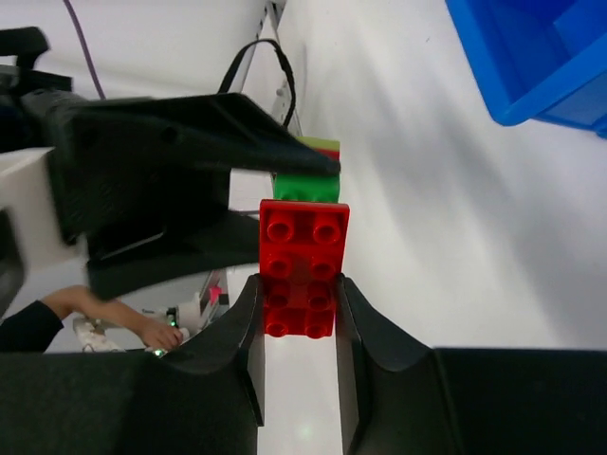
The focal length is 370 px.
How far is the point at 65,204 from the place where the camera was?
16.9 centimetres

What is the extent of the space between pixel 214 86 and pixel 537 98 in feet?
2.91

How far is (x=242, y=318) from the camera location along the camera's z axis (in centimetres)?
9.9

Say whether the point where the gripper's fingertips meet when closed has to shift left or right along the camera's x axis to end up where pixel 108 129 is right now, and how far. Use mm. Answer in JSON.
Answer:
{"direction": "left", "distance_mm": 83}

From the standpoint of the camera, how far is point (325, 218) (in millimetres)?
131

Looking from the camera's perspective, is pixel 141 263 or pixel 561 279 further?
pixel 561 279

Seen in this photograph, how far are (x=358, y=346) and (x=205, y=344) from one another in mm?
34

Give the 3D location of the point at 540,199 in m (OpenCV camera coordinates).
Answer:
(0.146, -0.021, 0.235)

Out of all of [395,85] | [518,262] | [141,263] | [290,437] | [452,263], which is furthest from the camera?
[290,437]

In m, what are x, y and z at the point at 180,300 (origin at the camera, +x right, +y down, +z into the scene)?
(-0.426, 0.226, 1.222)

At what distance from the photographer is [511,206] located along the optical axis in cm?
25.3

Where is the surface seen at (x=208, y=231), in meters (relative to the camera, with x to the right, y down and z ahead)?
(-0.061, 0.000, 0.221)

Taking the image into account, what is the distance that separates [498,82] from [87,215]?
20.3cm

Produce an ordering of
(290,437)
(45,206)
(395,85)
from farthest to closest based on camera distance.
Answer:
(290,437) > (395,85) > (45,206)

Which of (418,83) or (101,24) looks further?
(101,24)

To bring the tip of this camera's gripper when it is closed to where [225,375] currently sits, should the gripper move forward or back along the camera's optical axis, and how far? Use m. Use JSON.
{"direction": "back", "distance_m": 0.089}

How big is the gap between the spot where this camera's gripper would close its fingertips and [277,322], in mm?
18

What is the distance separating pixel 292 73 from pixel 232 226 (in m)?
0.47

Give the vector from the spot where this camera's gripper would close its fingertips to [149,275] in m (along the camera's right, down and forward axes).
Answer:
(-0.083, 0.001, 0.049)

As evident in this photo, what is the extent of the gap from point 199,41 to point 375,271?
693 millimetres

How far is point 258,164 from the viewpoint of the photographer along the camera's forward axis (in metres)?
0.18

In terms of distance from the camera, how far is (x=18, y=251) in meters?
0.17

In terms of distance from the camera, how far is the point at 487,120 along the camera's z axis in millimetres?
273

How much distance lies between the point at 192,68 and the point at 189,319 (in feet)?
2.36

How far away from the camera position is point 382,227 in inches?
15.12

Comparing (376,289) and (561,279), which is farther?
(376,289)

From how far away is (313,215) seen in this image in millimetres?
132
